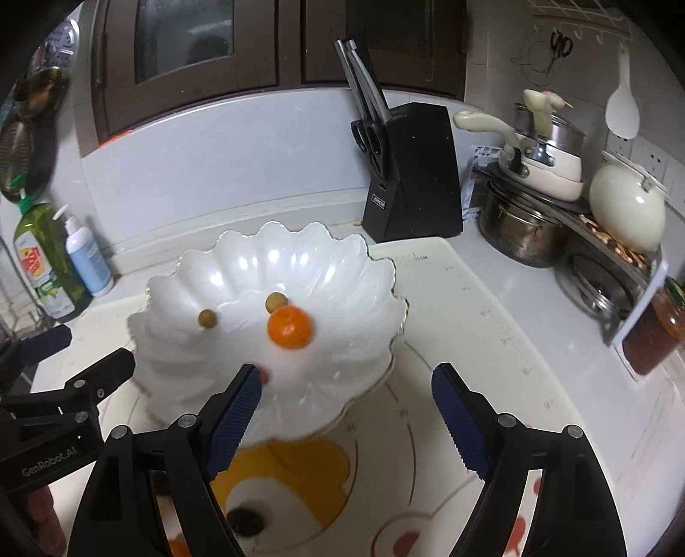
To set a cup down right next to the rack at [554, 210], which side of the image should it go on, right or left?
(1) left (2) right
(2) right
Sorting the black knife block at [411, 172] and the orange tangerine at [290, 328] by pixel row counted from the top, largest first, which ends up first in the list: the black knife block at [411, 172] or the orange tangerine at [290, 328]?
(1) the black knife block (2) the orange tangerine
(2) the orange tangerine
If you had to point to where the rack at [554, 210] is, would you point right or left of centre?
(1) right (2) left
(1) right
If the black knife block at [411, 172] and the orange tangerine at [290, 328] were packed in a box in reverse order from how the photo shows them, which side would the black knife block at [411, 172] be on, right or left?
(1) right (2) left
(2) left
